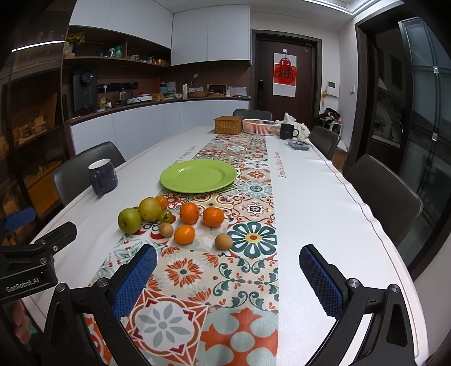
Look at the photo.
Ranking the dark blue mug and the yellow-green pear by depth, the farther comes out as the dark blue mug.
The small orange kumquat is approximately 37 millimeters in width.
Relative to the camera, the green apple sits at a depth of 279 millimeters.
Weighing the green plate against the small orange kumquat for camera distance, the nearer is the small orange kumquat.
